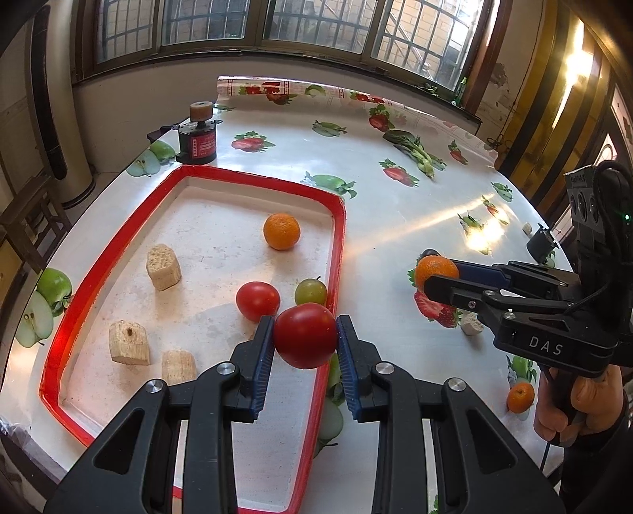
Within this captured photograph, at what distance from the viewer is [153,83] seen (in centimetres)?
97.0

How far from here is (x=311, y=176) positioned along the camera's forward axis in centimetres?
33.8

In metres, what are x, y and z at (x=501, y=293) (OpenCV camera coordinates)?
(0.117, 0.020, 0.109)

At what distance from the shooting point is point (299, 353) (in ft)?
0.345

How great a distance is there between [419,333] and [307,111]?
1.783ft

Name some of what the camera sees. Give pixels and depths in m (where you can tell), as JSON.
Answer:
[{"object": "green grape", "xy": [311, 291], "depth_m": 0.190}, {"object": "small orange", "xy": [521, 396]}, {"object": "table", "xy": [395, 221], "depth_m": 0.307}, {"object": "leafy green vegetable", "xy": [414, 150], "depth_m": 0.467}, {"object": "red-rimmed tray", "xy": [338, 245], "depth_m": 0.229}, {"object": "red tomato", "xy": [305, 335], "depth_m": 0.105}]

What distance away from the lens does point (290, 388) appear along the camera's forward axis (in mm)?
158

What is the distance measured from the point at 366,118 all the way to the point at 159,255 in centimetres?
58.5

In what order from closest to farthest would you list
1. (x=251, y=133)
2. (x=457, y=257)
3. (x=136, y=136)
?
(x=457, y=257)
(x=251, y=133)
(x=136, y=136)

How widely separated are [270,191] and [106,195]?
0.699 feet

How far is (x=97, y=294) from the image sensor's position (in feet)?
0.517

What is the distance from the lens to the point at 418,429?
4.8 cm

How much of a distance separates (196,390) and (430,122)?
29.49 inches

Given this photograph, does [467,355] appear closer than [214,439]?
No

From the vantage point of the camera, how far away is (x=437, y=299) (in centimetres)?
14.9

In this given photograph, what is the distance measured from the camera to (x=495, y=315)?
9.9 centimetres

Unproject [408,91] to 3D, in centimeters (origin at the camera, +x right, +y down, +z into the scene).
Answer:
(56.9, -91.7, 101.3)

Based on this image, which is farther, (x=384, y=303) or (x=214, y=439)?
(x=384, y=303)
